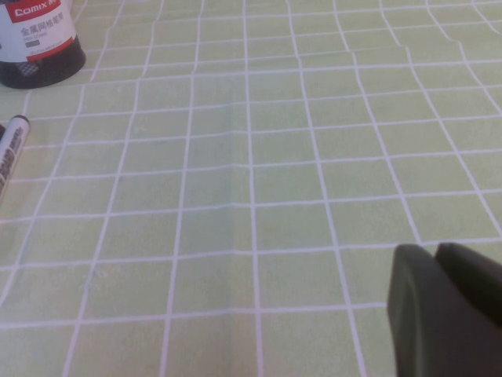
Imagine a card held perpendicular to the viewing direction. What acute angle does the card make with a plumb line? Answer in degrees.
43
